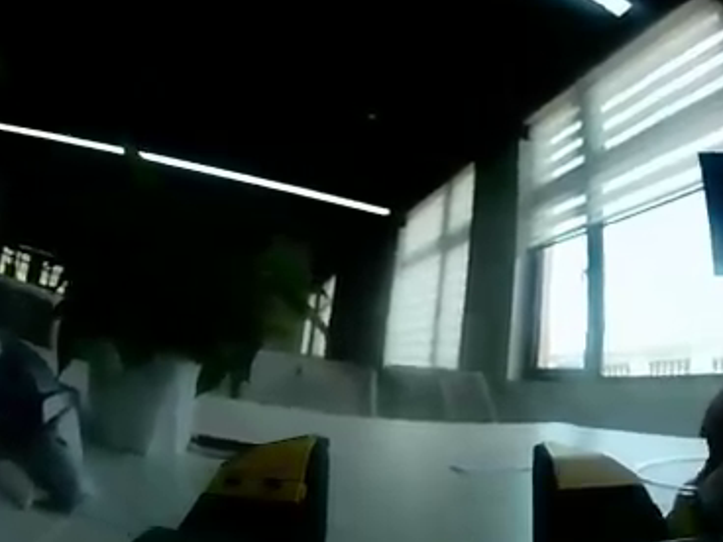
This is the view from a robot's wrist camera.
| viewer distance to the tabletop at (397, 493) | 44 centimeters. |
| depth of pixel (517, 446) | 82 centimeters. |
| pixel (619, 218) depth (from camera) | 176 centimeters. |
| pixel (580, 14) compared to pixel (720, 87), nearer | Pixel (720, 87). |
